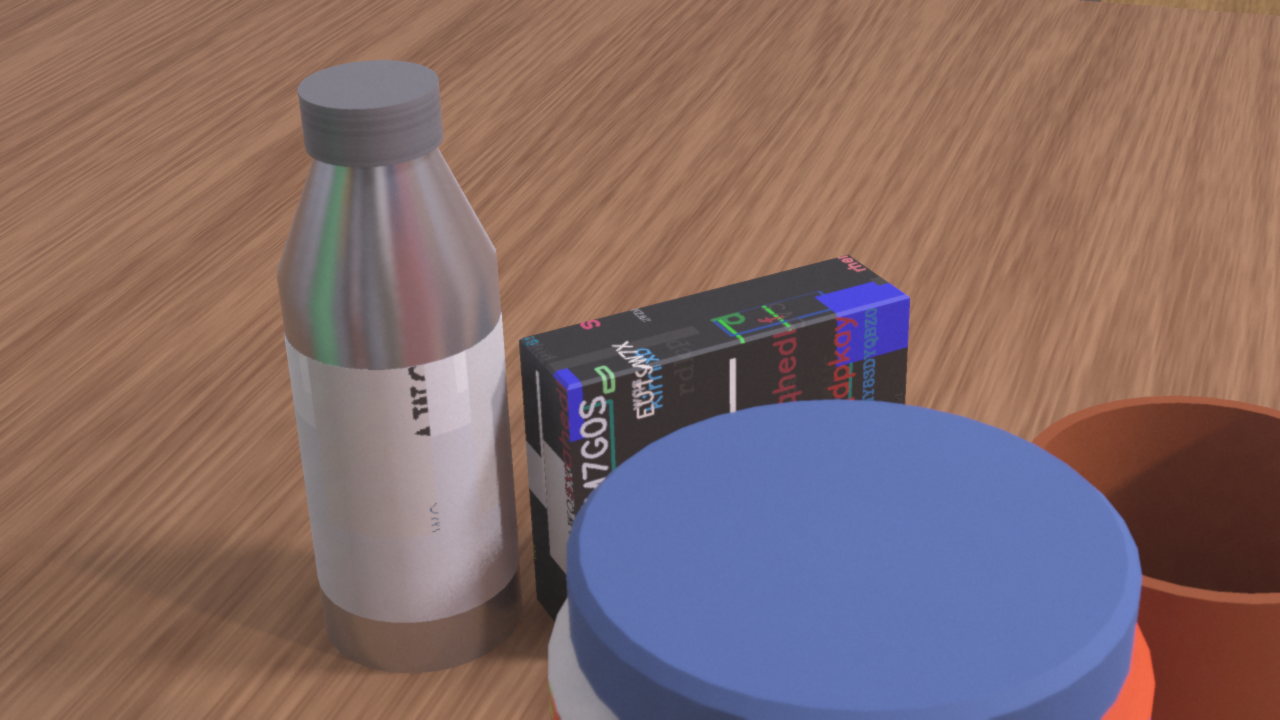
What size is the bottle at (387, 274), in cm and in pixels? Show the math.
Physical size: about 14.4 cm
Endpoints: (370, 60), (420, 672)
Apparent size = sqrt((420 - 370)^2 + (672 - 60)^2) = 614 px
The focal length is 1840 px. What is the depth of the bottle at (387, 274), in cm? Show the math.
Distance = focal length * physical size / apparent size = 1840 * 14.4 / 614 = 43.2 cm
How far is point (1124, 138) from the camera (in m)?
0.716
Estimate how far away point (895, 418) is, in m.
0.289
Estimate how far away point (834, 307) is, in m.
0.434
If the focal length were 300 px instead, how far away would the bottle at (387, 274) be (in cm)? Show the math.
Distance = focal length * physical size / apparent size = 300 * 14.4 / 614 = 7.0 cm
